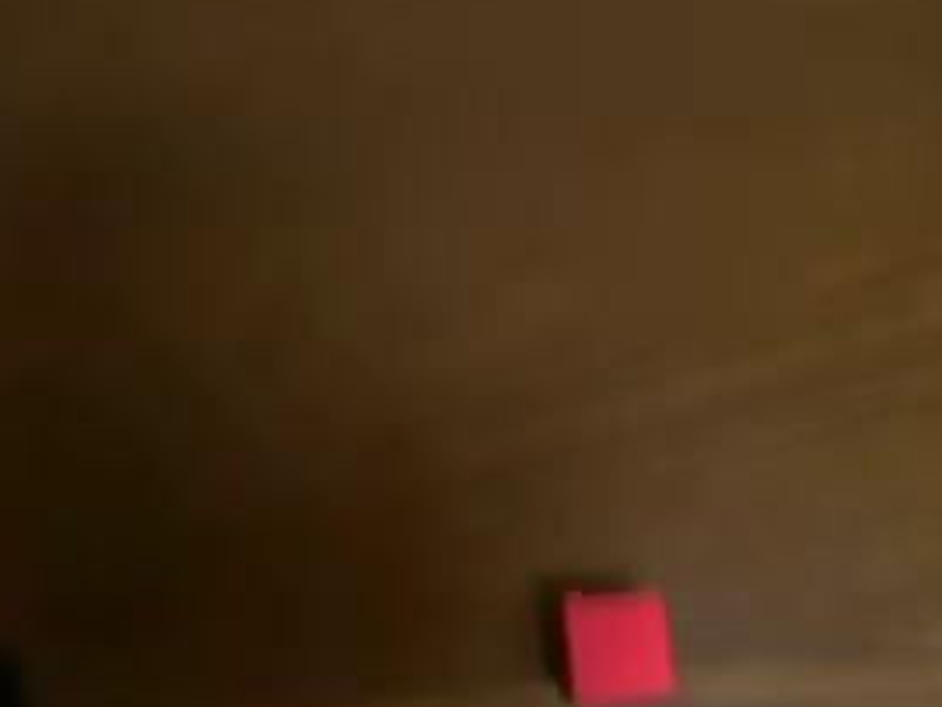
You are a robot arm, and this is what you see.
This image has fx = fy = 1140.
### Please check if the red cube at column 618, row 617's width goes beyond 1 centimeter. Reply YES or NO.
YES

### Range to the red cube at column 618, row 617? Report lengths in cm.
30.6 centimeters

